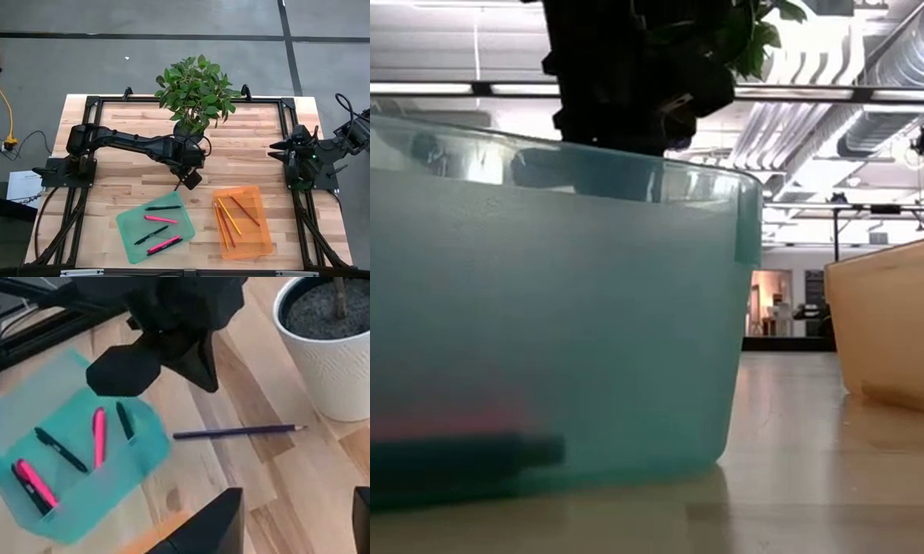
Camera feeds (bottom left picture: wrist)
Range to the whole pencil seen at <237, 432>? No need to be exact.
50 cm

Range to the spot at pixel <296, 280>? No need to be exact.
42 cm

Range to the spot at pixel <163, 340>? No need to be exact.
35 cm

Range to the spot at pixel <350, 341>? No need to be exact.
34 cm

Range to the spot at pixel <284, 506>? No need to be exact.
41 cm

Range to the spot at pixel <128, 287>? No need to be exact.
29 cm

